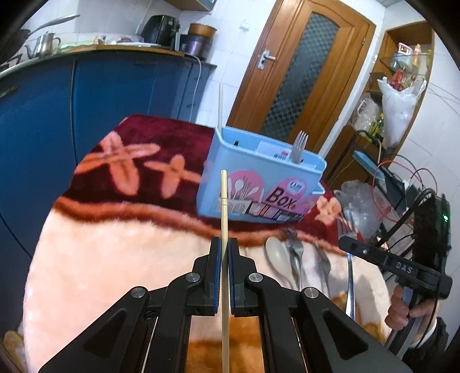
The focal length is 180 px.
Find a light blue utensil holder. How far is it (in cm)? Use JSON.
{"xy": [269, 188], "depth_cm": 21.5}
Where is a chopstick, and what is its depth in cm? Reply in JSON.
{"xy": [224, 193], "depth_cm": 13.8}
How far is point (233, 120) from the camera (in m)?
1.399
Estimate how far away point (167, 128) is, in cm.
38.8
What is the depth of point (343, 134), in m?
1.093
